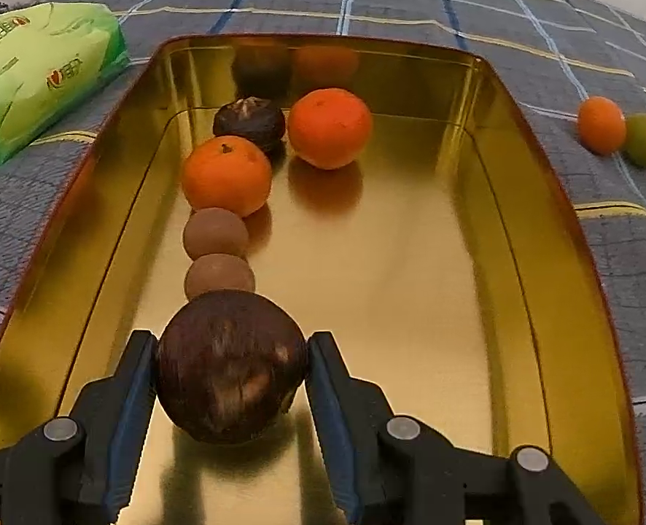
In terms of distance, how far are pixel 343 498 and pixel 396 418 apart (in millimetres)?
18

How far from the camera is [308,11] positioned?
1.169 feet

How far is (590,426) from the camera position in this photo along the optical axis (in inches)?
4.52

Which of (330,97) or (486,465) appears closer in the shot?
(486,465)

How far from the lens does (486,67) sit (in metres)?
0.209

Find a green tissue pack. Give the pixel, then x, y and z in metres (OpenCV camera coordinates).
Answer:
[24,84], at (-0.165, -0.100, 0.196)

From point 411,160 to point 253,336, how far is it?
159mm

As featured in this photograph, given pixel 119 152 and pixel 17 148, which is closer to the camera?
pixel 119 152

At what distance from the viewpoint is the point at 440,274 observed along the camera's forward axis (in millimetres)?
186

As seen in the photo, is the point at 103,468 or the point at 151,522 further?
the point at 151,522

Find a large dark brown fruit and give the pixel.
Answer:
(232, 383)

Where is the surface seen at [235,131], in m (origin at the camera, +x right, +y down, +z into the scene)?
(-0.041, -0.063, 0.206)

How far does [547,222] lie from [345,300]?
0.086 meters

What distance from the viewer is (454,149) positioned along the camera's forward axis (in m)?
0.237

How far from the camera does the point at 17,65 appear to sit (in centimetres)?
19.5

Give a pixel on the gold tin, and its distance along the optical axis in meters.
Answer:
(549,244), 0.158 meters

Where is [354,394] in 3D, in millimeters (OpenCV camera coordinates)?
(7, 27, 89)

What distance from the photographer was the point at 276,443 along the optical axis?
138 mm

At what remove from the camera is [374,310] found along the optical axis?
6.82 inches

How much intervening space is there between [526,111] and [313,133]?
0.168 meters
